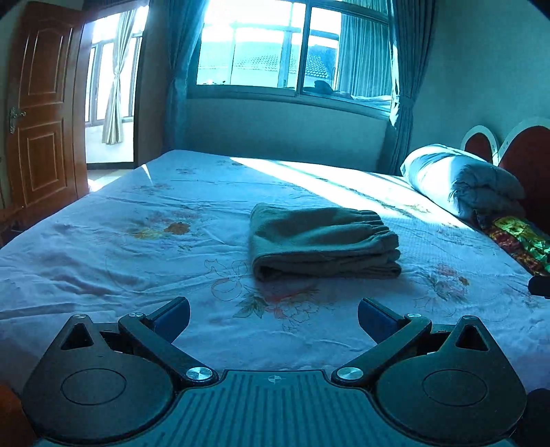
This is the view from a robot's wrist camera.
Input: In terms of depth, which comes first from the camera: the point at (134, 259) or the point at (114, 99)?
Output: point at (134, 259)
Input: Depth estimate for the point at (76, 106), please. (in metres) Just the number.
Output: 1.54
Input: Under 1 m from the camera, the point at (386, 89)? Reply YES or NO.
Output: NO.
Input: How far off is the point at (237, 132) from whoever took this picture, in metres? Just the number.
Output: 1.68
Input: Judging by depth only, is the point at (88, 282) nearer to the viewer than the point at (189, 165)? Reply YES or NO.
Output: YES.
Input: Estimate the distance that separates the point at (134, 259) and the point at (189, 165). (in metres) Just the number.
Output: 0.77
